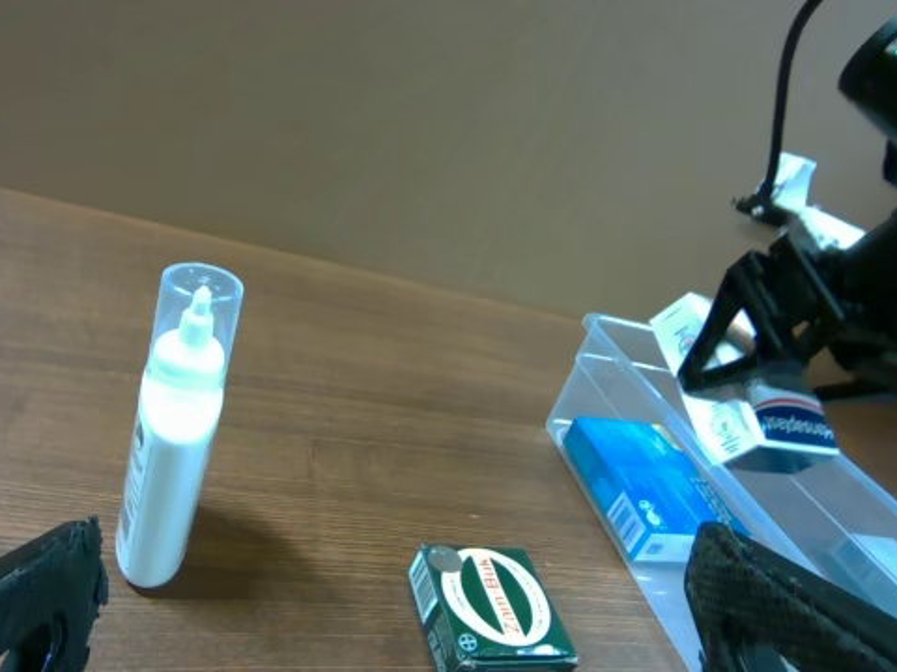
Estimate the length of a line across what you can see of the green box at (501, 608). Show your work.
Physical size ≈ 6.6 cm
Edges: (417, 608), (554, 608)
Apparent size = 554 - 417 = 137 px
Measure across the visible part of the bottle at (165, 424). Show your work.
Physical size ≈ 2.8 cm
Edges: (136, 419), (213, 433)
Apparent size = √((213 - 136)² + (433 - 419)²) = 78 px
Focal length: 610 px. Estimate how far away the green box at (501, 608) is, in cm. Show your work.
Depth = focal length · physical size / apparent size = 610 · 6.6 / 137 = 29.4 cm
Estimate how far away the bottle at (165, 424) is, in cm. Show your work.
Depth = focal length · physical size / apparent size = 610 · 2.8 / 78 = 21.9 cm
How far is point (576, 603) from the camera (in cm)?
33.6
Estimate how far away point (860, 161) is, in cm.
65.8
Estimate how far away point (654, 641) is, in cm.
33.1
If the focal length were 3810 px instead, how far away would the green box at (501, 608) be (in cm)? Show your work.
Depth = focal length · physical size / apparent size = 3810 · 6.6 / 137 = 183.5 cm
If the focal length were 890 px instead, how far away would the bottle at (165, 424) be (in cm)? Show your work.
Depth = focal length · physical size / apparent size = 890 · 2.8 / 78 = 31.9 cm
